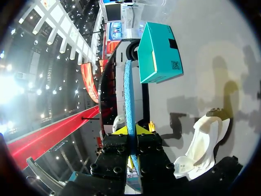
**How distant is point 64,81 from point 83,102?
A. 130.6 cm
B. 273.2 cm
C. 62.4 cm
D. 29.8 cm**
B. 273.2 cm

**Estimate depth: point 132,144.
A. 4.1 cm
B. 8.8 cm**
B. 8.8 cm

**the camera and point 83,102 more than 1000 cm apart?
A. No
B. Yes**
A. No

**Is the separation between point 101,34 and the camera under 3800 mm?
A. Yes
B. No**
B. No

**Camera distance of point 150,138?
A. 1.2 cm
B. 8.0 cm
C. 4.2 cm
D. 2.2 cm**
B. 8.0 cm

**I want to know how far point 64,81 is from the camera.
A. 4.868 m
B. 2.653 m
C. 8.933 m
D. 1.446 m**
A. 4.868 m

